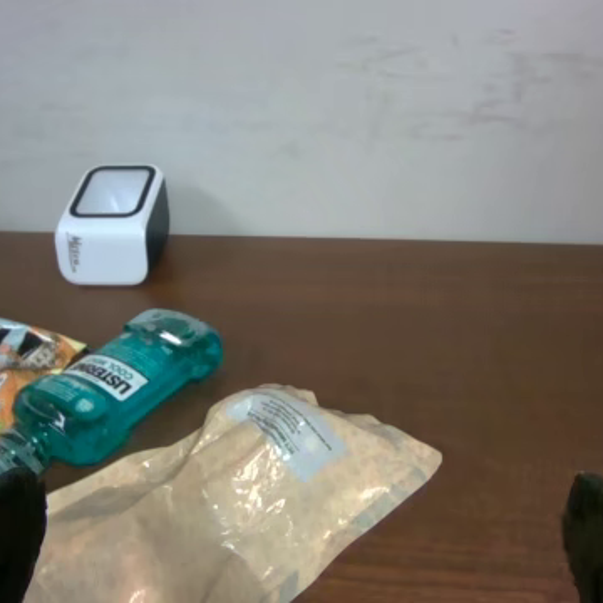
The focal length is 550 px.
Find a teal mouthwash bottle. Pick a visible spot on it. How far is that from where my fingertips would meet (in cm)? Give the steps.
Where the fingertips would meet: at (300, 499), depth ≈ 9.5 cm
Teal mouthwash bottle: at (81, 407), depth ≈ 32.3 cm
Ahead = object depth − fingertip depth = 32.3 − 9.5 = 22.8 cm
Right of the fingertips ≈ -13.1 cm
Down from the fingertips ≈ 3.0 cm
Distance = √(ahead² + right² + down²) = √(22.8² + (-13.1)² + 3.0²) = 26.5 cm
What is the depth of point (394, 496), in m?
0.27
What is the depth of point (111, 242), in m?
0.51
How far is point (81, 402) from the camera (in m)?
0.33
